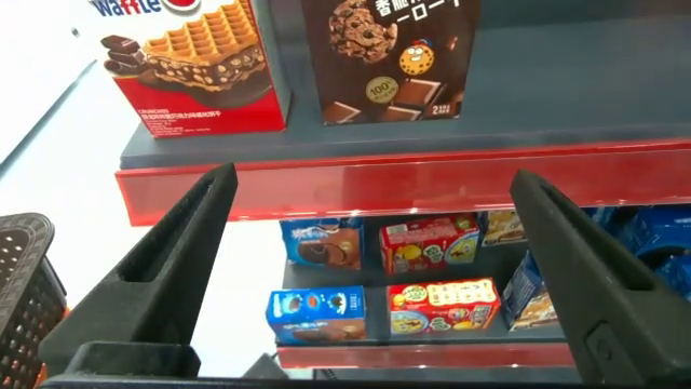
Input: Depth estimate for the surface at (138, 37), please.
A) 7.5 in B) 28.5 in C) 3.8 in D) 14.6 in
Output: A
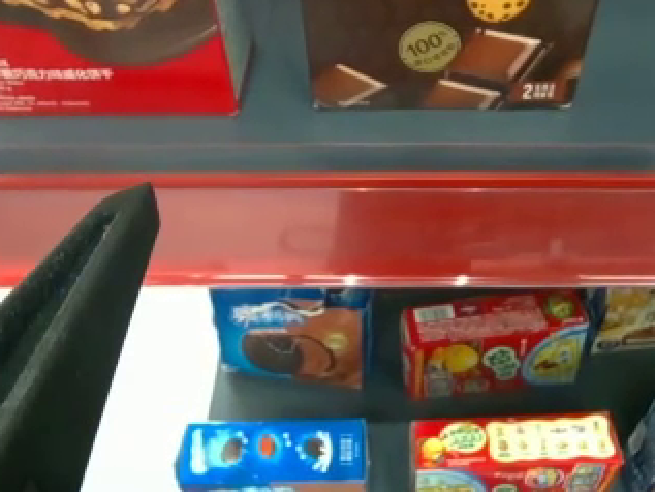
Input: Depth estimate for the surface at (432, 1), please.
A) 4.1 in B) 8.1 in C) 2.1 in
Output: B
